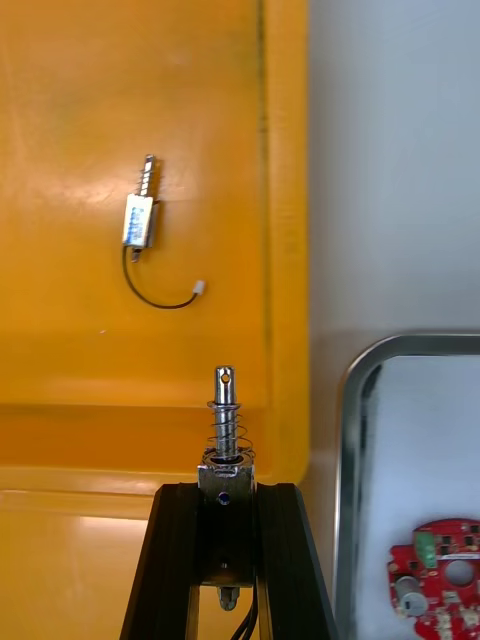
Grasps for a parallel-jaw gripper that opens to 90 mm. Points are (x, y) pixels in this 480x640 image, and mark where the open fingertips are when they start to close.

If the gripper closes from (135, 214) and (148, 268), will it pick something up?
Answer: No

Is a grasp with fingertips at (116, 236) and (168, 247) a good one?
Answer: Yes

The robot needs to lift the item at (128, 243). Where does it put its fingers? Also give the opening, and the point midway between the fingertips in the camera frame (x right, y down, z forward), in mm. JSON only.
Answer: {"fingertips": [[118, 197], [176, 207]], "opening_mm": 36, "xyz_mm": [-50, -65, 238]}

